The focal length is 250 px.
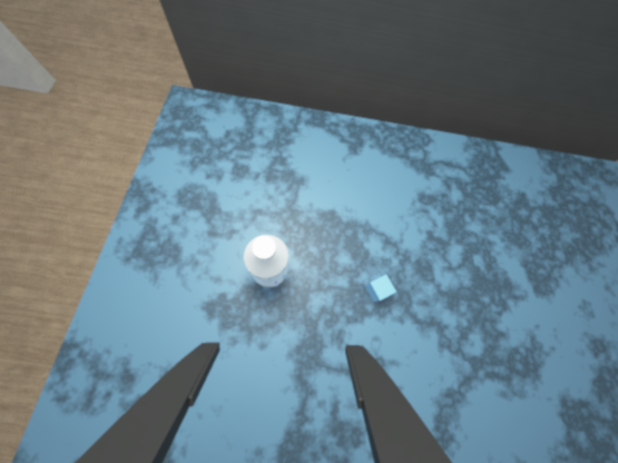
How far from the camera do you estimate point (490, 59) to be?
0.565 meters

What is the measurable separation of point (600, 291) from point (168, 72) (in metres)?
1.918

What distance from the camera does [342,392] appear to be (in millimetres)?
419

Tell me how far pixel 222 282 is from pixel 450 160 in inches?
22.90

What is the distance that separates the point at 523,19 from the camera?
49.2cm

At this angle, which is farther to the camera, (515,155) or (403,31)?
(515,155)

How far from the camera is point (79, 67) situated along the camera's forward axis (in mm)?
1357

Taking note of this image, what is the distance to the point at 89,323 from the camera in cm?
41.8

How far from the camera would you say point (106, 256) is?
1.501 ft

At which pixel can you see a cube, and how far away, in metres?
(380, 288), 0.451 metres

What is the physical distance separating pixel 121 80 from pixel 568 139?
1.932 meters

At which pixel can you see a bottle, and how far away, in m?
(265, 264), 0.351 m

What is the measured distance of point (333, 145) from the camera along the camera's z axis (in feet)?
1.941

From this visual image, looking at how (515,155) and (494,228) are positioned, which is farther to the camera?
(515,155)

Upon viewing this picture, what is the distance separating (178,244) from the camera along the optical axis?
478 millimetres

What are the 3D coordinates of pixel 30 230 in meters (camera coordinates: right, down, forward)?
(-1.160, 0.000, 1.042)

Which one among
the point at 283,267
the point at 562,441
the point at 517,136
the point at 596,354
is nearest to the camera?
the point at 283,267

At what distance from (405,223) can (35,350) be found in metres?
1.331

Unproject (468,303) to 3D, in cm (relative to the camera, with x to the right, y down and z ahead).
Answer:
(31.0, 14.1, 49.2)
